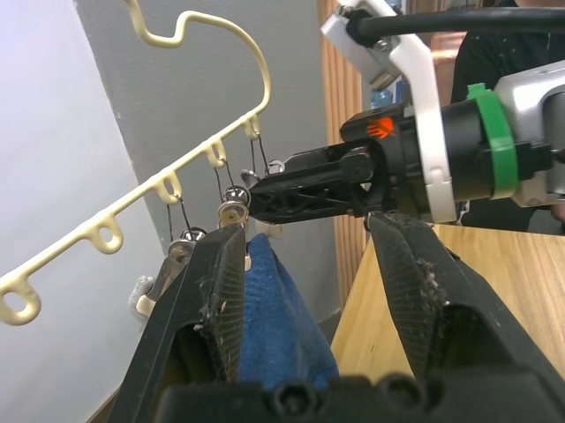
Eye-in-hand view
I need to know which of the surface at [365, 253] and the surface at [480, 158] is farther from the camera.
surface at [365, 253]

Which would the camera see as farther away: the surface at [174, 288] or the surface at [535, 158]?
surface at [535, 158]

please estimate depth for the surface at [496, 326]
(Unit: m)
0.061

If I'm looking through this camera, how far away is the surface at [491, 137]? (Unit: m)
0.135

Check: the surface at [434, 28] nearer than 0.055 m to camera?
No

